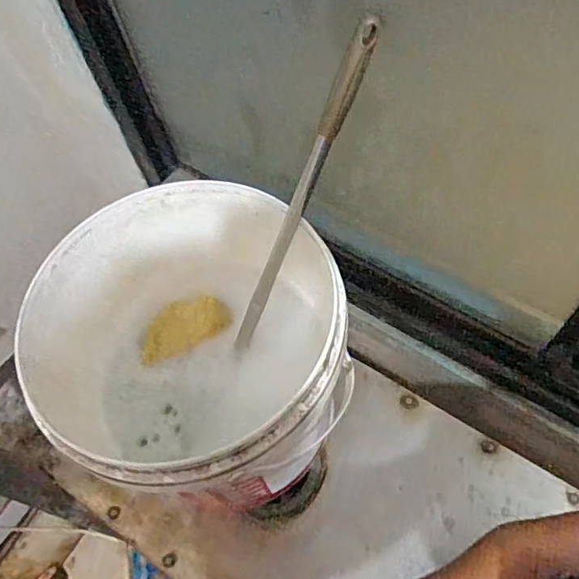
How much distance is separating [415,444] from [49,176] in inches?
36.81

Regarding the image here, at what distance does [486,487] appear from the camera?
69.0 cm

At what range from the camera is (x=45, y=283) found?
1.877ft

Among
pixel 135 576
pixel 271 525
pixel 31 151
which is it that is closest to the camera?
pixel 271 525

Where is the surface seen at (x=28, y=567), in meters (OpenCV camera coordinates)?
(-0.654, 0.696, 1.422)

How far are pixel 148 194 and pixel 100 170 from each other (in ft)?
2.411

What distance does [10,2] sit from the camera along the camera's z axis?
0.915m

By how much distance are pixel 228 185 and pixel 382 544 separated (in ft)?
1.562

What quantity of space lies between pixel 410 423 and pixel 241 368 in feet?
0.832

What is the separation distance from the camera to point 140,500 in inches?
27.76

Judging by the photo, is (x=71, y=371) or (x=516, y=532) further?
(x=71, y=371)

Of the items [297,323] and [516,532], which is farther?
[297,323]

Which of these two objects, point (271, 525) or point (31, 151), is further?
point (31, 151)

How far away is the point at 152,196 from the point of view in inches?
23.71

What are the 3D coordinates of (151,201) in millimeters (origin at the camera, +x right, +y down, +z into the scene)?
(-153, -98, 605)

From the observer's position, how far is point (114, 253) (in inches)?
24.49

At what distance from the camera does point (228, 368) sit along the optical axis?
0.663 m

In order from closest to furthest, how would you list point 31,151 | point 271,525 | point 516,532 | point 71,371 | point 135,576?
point 516,532 < point 71,371 < point 271,525 < point 31,151 < point 135,576

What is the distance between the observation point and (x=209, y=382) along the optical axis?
65.9cm

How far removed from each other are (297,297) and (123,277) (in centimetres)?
20.6

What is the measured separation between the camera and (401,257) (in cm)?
77.8

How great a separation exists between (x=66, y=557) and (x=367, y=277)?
3.566 feet

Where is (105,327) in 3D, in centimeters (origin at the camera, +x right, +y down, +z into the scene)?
(-21.4, 4.4, 64.4)
